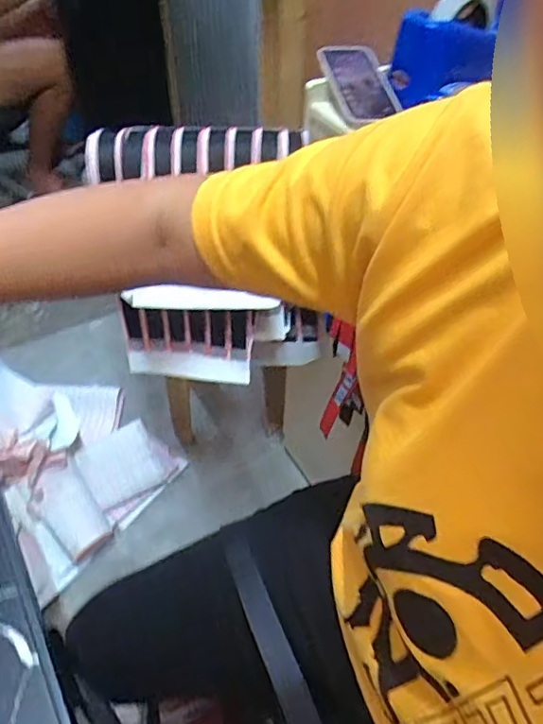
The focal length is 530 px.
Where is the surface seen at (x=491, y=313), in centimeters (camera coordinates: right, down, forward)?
(10.0, -2.2, 24.0)

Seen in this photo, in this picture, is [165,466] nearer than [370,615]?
No

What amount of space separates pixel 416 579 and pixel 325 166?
0.233m

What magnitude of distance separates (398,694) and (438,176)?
31.0cm

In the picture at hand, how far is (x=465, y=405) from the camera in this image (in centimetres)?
24.9

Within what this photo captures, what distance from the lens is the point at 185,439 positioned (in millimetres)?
1239

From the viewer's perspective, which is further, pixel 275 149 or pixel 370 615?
pixel 275 149

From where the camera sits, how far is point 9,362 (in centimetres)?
125.5

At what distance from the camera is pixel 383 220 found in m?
0.267

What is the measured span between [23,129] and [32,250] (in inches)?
74.16

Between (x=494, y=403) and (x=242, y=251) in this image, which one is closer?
(x=494, y=403)

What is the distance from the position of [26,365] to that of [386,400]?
3.835 feet

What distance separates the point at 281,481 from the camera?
1.278 m

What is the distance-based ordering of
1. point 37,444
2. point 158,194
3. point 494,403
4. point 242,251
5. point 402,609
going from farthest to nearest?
point 37,444
point 158,194
point 242,251
point 402,609
point 494,403

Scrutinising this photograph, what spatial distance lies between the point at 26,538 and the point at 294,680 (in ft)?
2.526

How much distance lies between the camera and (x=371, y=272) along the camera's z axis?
0.925ft

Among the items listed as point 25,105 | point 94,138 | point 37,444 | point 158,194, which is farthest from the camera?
point 25,105

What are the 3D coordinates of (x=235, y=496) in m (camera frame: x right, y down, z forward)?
(-0.086, 0.319, 1.254)

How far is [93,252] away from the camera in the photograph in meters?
0.390

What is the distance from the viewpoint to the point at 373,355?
30.4 centimetres

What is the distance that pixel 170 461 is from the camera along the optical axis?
4.042 ft

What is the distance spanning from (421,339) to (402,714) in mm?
237

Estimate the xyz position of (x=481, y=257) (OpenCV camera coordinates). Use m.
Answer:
(0.096, -0.047, 0.240)
